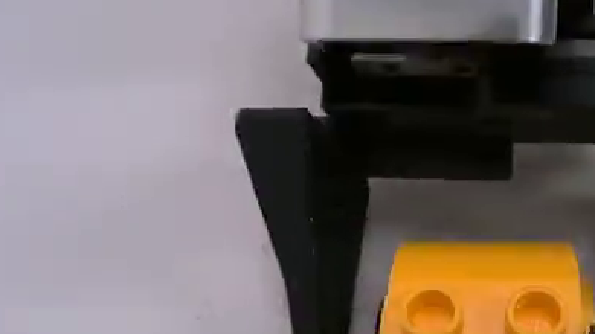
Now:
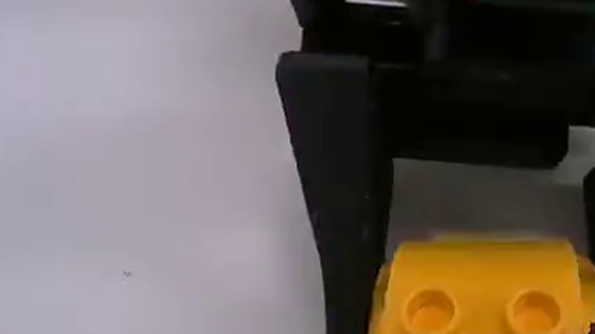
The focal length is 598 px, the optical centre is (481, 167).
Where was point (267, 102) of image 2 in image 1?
hidden
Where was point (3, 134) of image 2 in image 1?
[93, 197]
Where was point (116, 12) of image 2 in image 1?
[175, 77]
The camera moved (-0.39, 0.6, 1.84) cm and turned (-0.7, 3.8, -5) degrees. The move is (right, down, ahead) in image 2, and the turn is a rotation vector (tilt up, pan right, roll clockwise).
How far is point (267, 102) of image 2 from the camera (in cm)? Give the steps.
Match in image 1: hidden, so can't triangulate
Depth by eye ≈ 20.9 cm
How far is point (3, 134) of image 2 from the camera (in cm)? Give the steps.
Match in image 1: (93, 197)
Lens distortion: too large to triangulate
Depth by eye ≈ 19.2 cm
